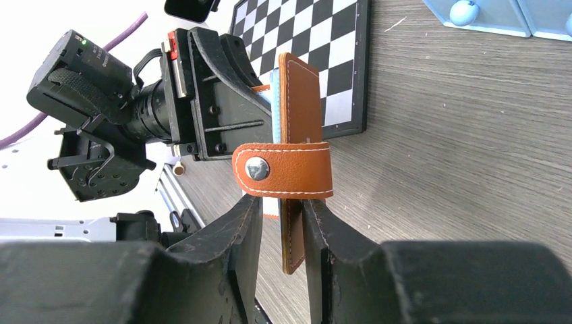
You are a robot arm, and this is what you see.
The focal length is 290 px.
Input: Depth estimate for the spot at pixel (358,70), please. In millimetres, please.
Output: 308 mm
Input: Which is more close to camera, the spot at pixel (434,110) or the spot at pixel (514,220)?
Output: the spot at pixel (514,220)
Input: Does the spot at pixel (411,112) fall at a range of less than 700 mm from the camera? Write 1 for yes and 0 for no.
Output: 1
Input: How distant is the spot at pixel (411,112) from the spot at pixel (208,52)? In millimetres, please.
Output: 190 mm
Input: What's the straight distance from the spot at pixel (358,70) over to the spot at pixel (427,249)? In millimetres, please.
Output: 300 mm
Input: Given the spot at pixel (208,52) and the spot at pixel (427,249), return the one closer to the camera.
Output: the spot at pixel (427,249)
